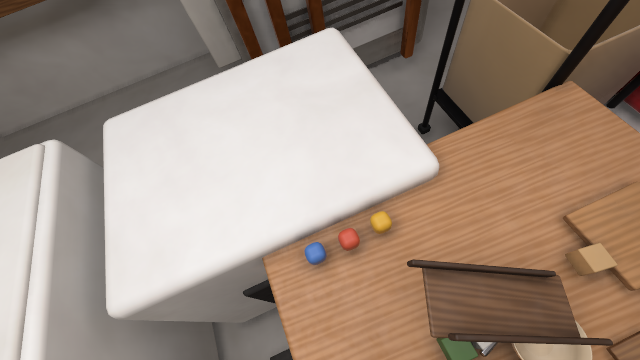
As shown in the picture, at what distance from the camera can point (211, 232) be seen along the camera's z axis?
0.737m

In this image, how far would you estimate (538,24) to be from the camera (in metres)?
1.336

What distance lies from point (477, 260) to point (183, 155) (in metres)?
0.864

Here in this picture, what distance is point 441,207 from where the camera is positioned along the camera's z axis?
2.381 ft

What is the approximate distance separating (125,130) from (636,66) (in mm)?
1852

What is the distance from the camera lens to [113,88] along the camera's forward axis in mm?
2417

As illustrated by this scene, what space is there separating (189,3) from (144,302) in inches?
52.08

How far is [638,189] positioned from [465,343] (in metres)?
0.558

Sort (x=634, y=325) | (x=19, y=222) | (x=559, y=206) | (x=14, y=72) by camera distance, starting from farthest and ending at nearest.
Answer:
1. (x=14, y=72)
2. (x=19, y=222)
3. (x=559, y=206)
4. (x=634, y=325)

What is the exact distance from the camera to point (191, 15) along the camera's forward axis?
4.520ft

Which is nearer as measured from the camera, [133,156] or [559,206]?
[559,206]

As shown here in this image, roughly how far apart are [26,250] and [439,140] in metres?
1.174

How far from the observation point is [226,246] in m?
0.713

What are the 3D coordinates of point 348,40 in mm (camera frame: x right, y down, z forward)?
(177, -866, 1740)

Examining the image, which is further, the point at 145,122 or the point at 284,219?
the point at 145,122

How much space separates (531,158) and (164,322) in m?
1.361

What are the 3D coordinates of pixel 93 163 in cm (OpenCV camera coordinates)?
(-87.9, -6.4, 108.8)

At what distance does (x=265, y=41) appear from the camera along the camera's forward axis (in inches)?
60.50

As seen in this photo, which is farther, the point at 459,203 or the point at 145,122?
the point at 145,122

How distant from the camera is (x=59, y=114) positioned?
2407 mm

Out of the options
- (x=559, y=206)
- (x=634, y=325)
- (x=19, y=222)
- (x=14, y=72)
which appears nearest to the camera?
(x=634, y=325)

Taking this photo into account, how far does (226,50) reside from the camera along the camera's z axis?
1586mm

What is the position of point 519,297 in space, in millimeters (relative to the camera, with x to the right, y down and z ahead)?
(348, 205, 489)
